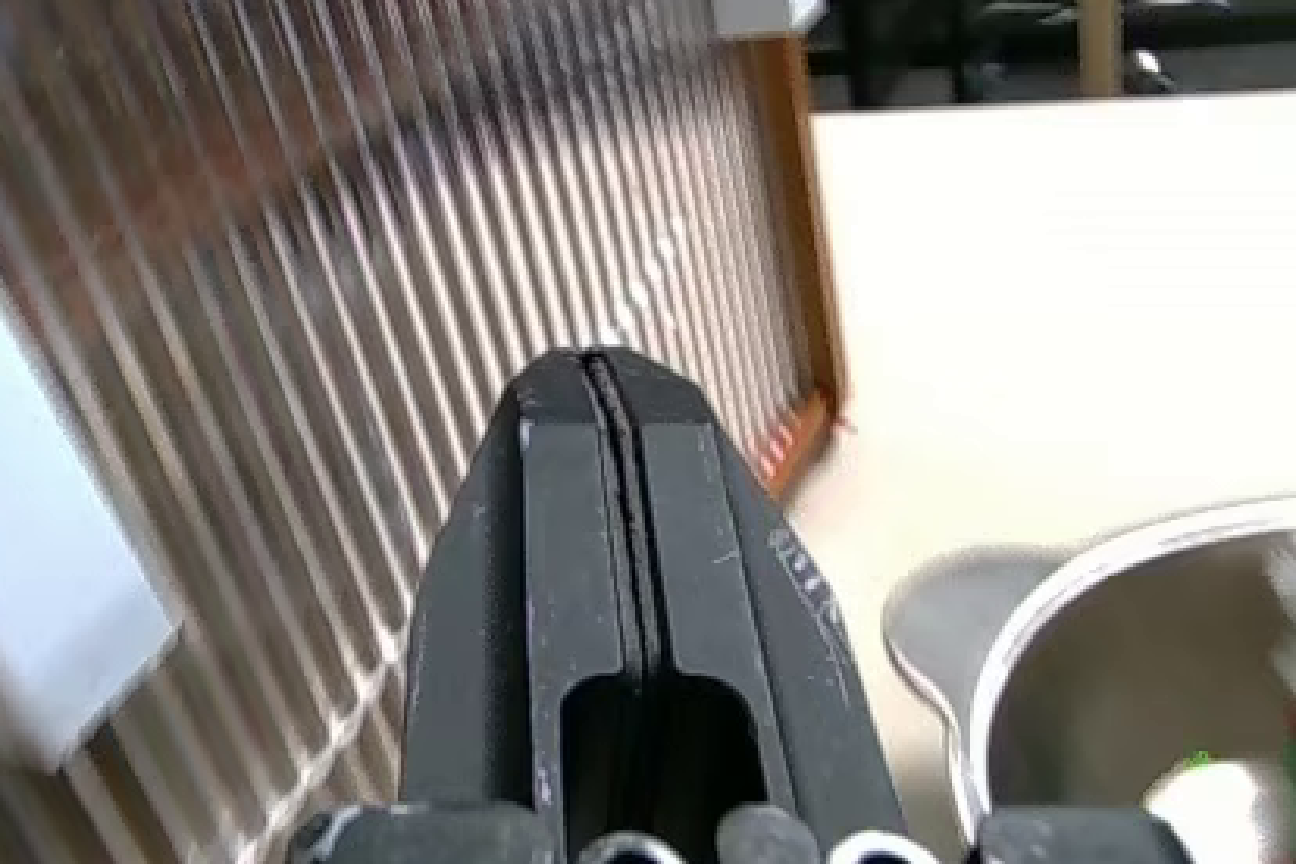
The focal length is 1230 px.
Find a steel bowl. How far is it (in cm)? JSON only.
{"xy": [1109, 668], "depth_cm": 22.9}
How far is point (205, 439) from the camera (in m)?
0.171
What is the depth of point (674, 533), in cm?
7.7
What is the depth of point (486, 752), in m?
0.065
